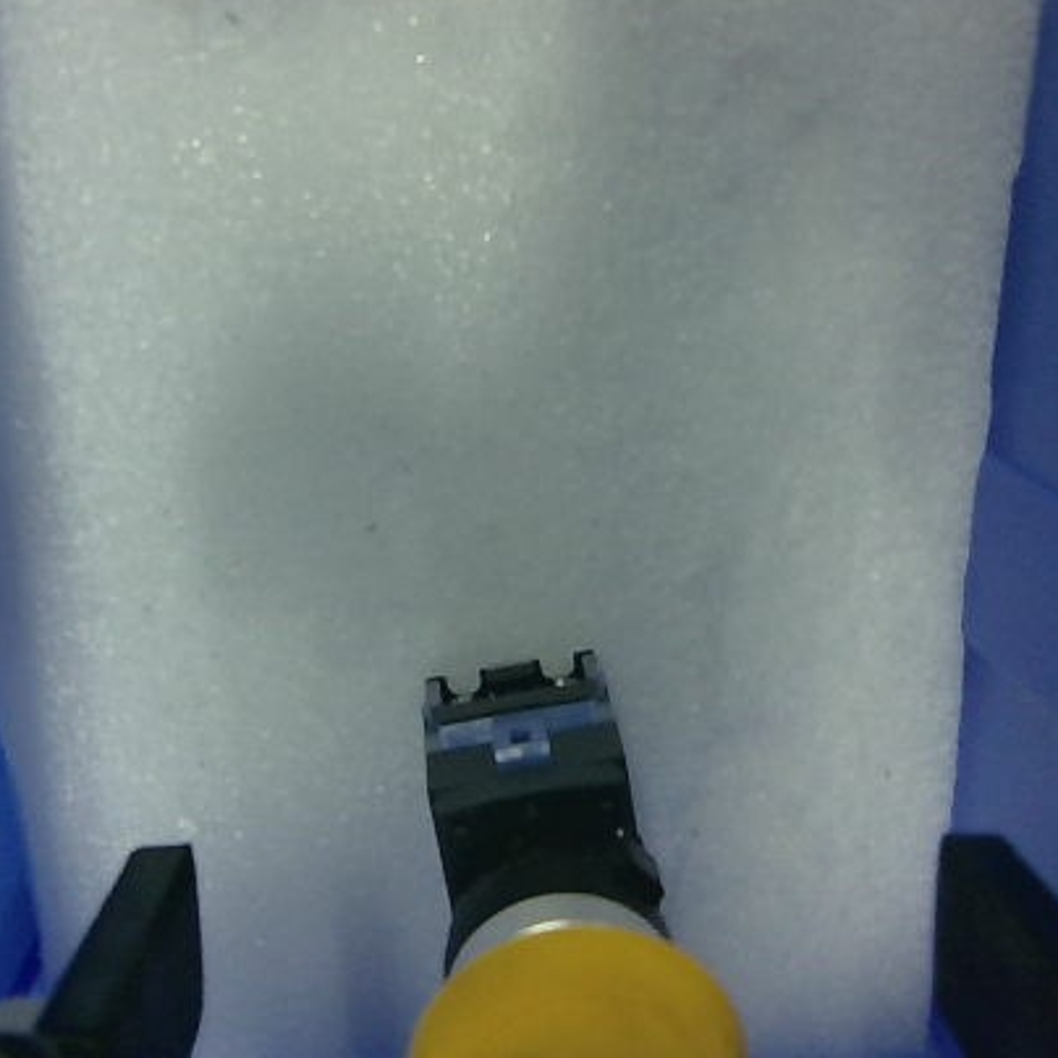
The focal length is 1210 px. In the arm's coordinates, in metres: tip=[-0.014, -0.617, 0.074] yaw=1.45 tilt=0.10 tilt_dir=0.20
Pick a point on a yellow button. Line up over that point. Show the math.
Yellow button: pixel (580, 991)
Going straight down, the gripper lands at: (557, 869)
Gap right in the image ≈ 0.000 m
Gap up in the image ≈ 0.001 m
Image right, in the arm's axes = (cos(yaw), sin(yaw)) = (cos(1.45), sin(1.45)) = (0.121, 0.993)
Image up, in the arm's axes = (-sin(yaw), cos(yaw)) = (-0.993, 0.121)
Move = gap right × image right + gap up × image up = 0.000 × (0.121, 0.993) + 0.001 × (-0.993, 0.121) = (-0.001, 0.000) m
Goal = tip + move = (-0.014, -0.617) + (-0.001, 0.000) = (-0.015, -0.617) m
Distance to move = √((-0.001)² + 0.000²) = 0.001 m
Lined up before the move (within 0.02 m)? 0.001 < 0.02, so yes
